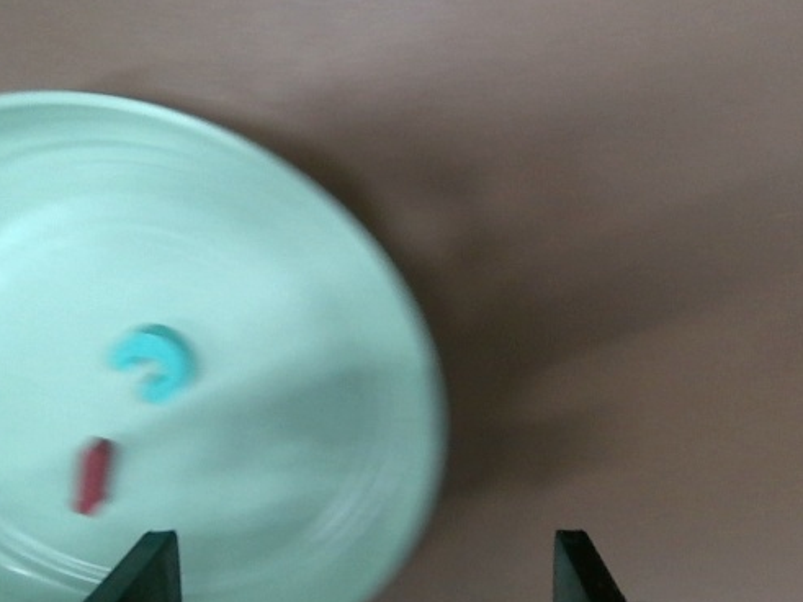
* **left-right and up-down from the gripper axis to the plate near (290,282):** 2.7 centimetres left and 6.6 centimetres up
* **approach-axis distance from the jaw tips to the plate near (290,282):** 3.9 centimetres
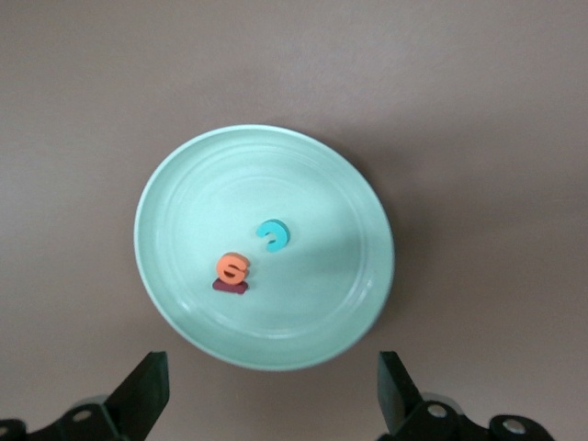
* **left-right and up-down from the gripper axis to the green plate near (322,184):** 2.8 centimetres right and 8.3 centimetres up
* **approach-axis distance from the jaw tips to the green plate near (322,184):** 10.3 centimetres
